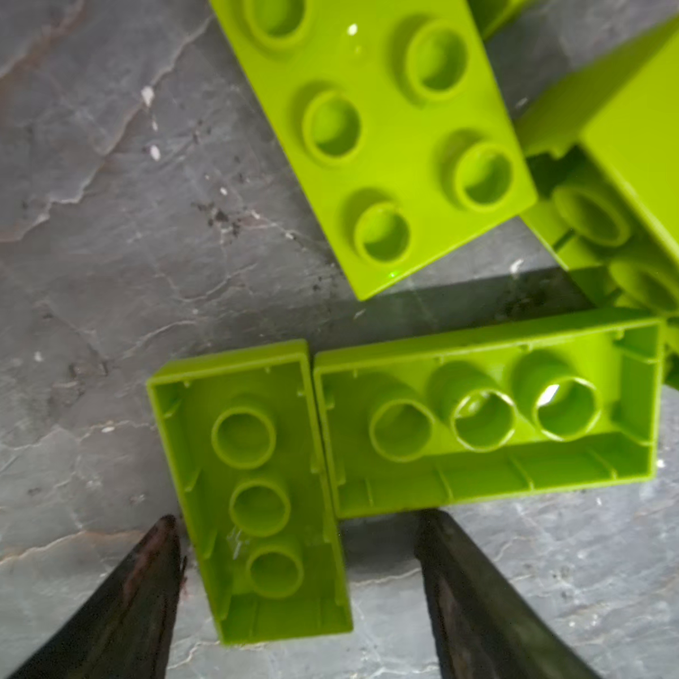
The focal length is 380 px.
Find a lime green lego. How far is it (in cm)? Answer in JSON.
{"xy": [369, 76], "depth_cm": 5.6}
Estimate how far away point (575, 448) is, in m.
0.080
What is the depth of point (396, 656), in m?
0.107
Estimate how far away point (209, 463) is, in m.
0.084
